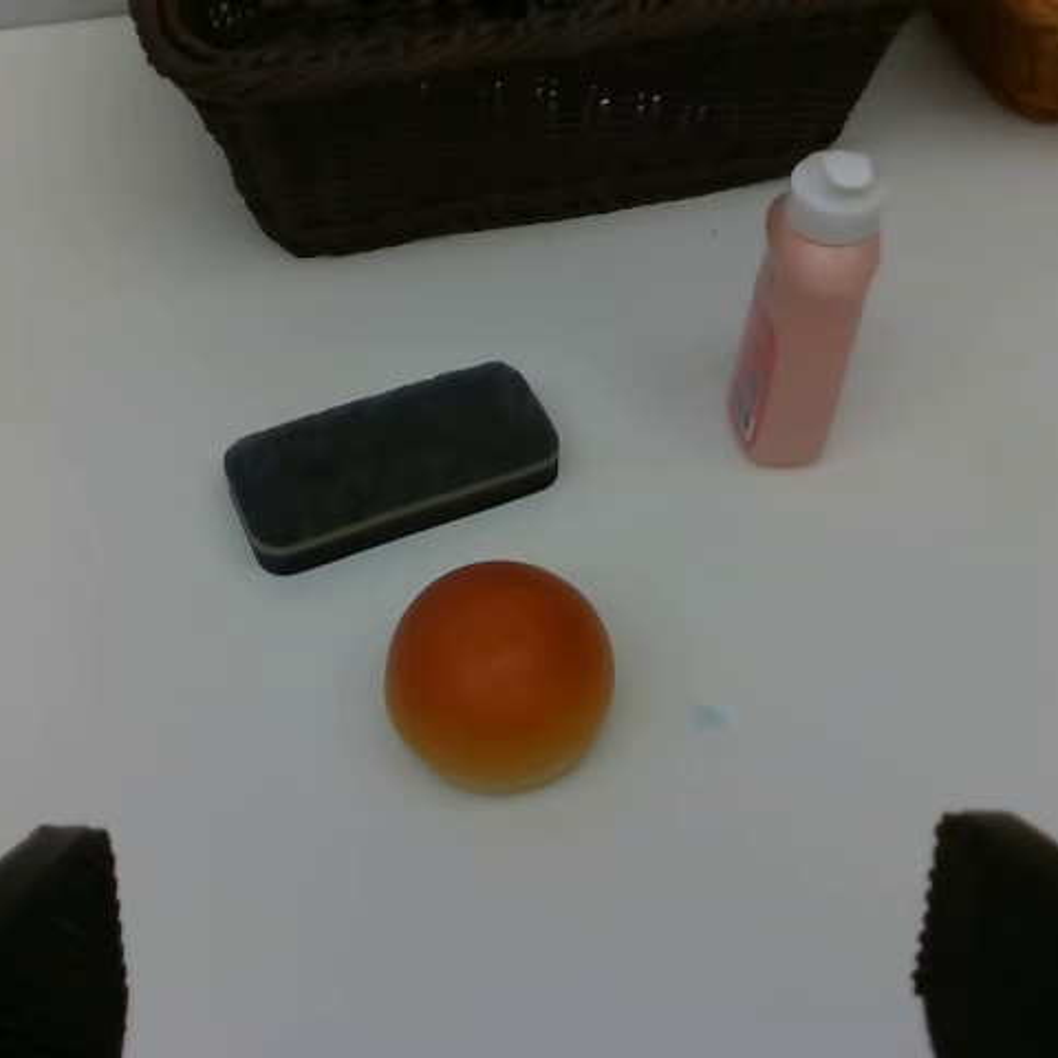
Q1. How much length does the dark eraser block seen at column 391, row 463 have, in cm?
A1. It measures roughly 11.3 cm.

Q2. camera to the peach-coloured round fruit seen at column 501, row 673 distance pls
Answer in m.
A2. Somewhere near 0.377 m.

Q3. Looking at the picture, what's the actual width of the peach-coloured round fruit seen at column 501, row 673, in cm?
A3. roughly 6.8 cm

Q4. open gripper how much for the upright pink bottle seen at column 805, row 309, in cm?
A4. That'd be about 3.6 cm.

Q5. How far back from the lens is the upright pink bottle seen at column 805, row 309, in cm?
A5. It's 41.8 cm away.

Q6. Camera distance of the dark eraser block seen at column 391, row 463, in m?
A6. I'd estimate 0.458 m.

